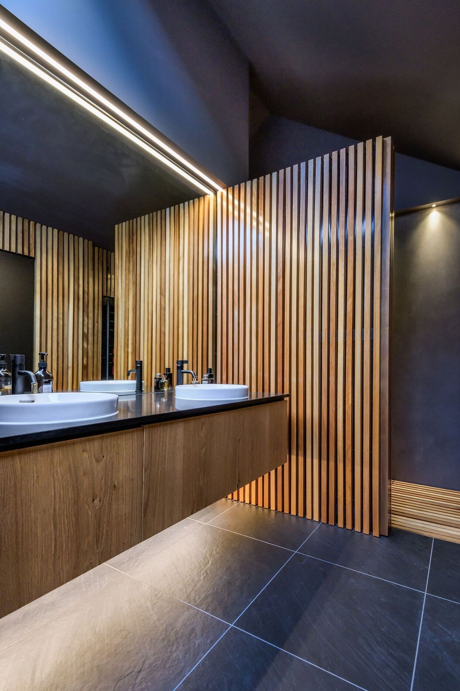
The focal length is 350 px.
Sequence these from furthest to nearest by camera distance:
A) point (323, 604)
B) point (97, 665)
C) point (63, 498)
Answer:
point (323, 604) > point (97, 665) > point (63, 498)

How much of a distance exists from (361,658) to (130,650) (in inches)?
35.6

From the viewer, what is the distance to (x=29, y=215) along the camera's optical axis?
1717 millimetres

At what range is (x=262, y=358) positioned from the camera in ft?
9.49

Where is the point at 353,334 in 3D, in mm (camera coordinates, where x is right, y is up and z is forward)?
(876, 80, 2503)

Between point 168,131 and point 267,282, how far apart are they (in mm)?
1289

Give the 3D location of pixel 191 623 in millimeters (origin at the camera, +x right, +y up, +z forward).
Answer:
(-169, -1217, 1551)

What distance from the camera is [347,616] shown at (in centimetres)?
160

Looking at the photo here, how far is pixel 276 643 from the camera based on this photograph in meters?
1.45

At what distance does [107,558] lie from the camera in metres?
1.21

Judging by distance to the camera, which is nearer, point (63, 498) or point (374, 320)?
point (63, 498)

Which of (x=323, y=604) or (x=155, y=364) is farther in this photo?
(x=155, y=364)

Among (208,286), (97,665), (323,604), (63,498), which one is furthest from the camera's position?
(208,286)

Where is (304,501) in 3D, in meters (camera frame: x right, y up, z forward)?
(0.56, -1.18, 2.67)

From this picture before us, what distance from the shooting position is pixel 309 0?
7.36 feet

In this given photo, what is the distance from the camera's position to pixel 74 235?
1.91 metres

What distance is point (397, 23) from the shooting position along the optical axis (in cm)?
215

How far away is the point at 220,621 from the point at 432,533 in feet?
5.39

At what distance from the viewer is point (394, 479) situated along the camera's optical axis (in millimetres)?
3471

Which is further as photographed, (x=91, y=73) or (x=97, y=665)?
(x=91, y=73)

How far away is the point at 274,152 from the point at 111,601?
4.22m

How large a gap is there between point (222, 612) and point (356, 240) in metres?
2.34

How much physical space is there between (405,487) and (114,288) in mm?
3036
